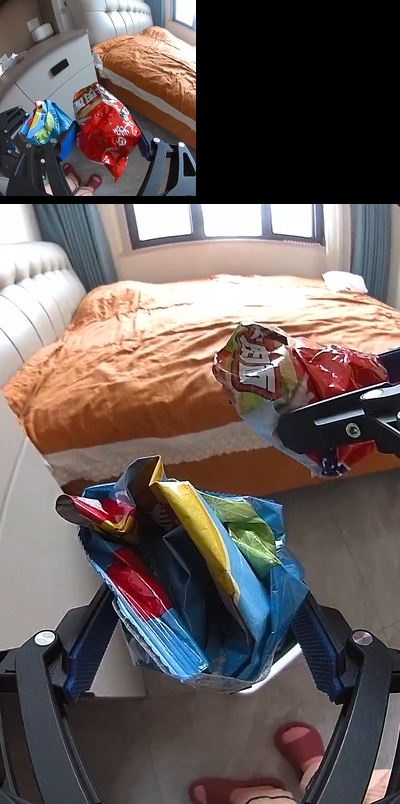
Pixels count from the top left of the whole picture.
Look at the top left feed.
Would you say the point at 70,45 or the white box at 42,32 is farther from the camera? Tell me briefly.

Farther: the white box at 42,32

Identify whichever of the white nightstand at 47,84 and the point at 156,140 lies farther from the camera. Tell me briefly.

The white nightstand at 47,84 is more distant.

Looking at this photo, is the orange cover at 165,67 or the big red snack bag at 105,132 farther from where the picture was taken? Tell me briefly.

The orange cover.

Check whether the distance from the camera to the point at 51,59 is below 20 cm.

No

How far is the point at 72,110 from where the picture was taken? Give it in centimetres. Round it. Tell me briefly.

Roughly 49 cm.

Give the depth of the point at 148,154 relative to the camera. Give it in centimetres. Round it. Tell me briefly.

Approximately 6 cm.

